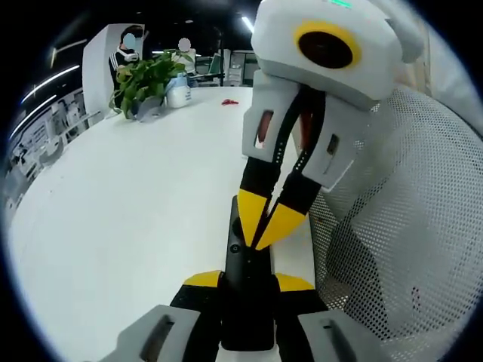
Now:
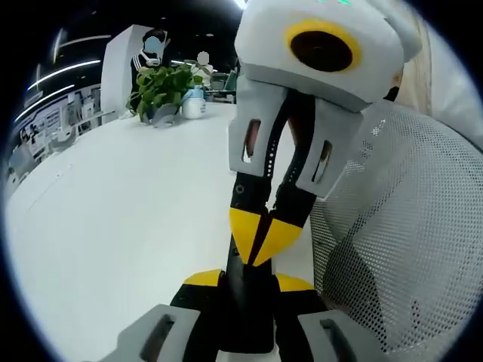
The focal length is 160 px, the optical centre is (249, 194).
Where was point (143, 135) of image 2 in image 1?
[130, 131]
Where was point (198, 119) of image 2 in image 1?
[184, 107]
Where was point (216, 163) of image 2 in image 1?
[205, 151]
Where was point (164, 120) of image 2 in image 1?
[149, 113]
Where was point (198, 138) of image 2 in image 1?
[185, 127]
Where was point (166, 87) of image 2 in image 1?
[147, 80]
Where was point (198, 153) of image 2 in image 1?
[187, 143]
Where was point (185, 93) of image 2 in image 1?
[168, 83]
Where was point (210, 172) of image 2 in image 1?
[200, 161]
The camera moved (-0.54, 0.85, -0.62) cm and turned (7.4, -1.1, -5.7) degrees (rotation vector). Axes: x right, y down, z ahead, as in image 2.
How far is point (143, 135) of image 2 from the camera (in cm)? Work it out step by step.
In image 1: (130, 131)
Lens distortion: too large to triangulate
Depth: about 40.0 cm
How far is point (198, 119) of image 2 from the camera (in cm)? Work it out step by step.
In image 1: (184, 107)
Lens distortion: too large to triangulate
Depth: about 60.0 cm
